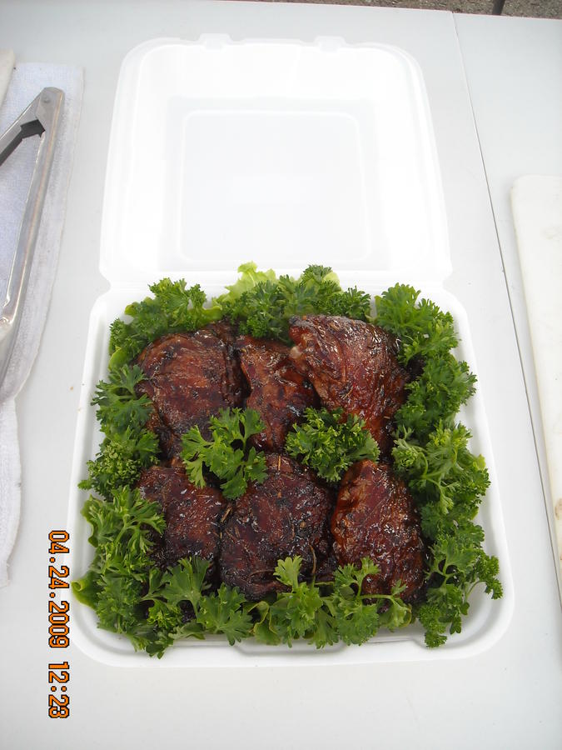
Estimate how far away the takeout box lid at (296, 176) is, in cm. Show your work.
Edge pixels: (107, 161), (438, 161)
Actual span ≈ 24.7 cm
Apparent span = 438 - 107 = 331 px
Focal length ≈ 760 px
Distance = focal length × actual span / apparent span = 760 × 24.7 / 331 = 56.7 cm
